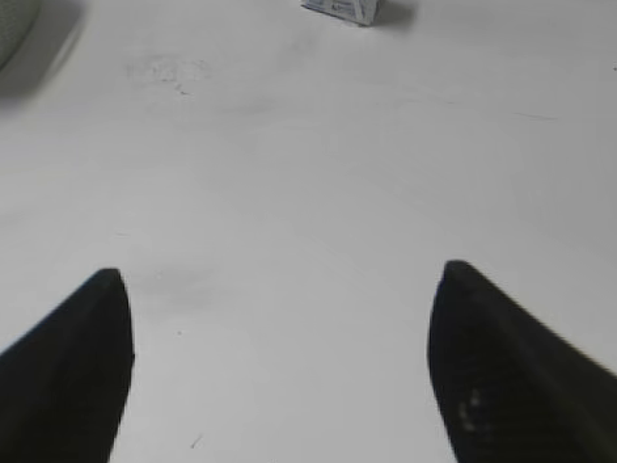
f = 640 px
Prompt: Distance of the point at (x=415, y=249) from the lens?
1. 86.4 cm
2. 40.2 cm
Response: 2

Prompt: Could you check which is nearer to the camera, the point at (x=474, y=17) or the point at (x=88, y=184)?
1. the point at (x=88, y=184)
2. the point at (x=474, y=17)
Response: 1

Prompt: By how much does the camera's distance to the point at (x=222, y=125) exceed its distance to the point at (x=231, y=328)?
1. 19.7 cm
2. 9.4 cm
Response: 2

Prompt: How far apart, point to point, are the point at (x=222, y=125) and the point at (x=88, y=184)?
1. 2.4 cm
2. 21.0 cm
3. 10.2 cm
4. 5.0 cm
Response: 3

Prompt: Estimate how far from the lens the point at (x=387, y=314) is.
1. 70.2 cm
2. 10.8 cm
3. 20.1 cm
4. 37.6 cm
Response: 4

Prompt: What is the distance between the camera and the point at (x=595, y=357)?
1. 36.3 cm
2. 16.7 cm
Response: 1

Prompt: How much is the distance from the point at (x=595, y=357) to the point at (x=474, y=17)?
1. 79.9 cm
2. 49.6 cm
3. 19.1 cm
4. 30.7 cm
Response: 4

